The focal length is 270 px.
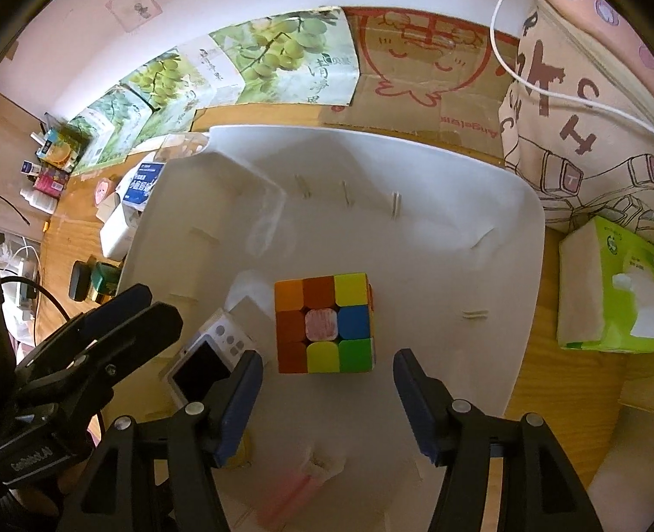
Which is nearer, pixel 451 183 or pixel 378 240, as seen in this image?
pixel 451 183

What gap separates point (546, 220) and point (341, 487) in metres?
0.284

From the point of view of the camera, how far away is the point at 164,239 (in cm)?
17.5

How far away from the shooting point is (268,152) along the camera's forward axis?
17.3 cm

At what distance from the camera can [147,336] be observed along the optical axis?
0.087m

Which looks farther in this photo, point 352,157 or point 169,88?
point 169,88

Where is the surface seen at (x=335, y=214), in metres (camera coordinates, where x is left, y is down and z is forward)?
(-0.007, -0.042, 0.214)

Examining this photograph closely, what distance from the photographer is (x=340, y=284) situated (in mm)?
147

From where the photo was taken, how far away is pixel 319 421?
0.180 metres

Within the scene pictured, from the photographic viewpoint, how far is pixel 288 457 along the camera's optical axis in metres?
0.176

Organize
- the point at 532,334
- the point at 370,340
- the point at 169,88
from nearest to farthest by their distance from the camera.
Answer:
the point at 370,340
the point at 532,334
the point at 169,88

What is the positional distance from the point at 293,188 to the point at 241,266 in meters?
0.080

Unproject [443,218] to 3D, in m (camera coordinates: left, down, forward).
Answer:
(-0.083, -0.035, 0.175)

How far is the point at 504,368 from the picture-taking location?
100 millimetres

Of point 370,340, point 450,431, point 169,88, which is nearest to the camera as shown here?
point 450,431

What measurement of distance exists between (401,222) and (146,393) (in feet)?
0.853

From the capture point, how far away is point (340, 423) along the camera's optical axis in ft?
0.580

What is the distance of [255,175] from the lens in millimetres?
212

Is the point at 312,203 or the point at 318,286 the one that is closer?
the point at 318,286

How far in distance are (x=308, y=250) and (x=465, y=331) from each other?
136 millimetres

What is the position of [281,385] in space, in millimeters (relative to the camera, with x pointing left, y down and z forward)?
(36, 93, 193)

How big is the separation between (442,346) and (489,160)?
0.566 ft

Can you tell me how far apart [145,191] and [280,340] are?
0.778 feet
